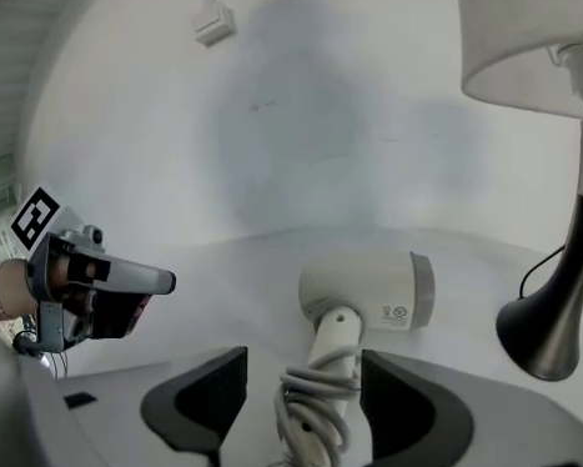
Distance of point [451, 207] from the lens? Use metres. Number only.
0.372
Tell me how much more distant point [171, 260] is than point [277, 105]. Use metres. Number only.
0.146
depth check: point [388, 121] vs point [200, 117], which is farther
point [200, 117]
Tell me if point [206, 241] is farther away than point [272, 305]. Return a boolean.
True
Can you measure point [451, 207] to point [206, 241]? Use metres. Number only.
0.704
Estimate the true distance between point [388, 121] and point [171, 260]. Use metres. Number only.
0.690
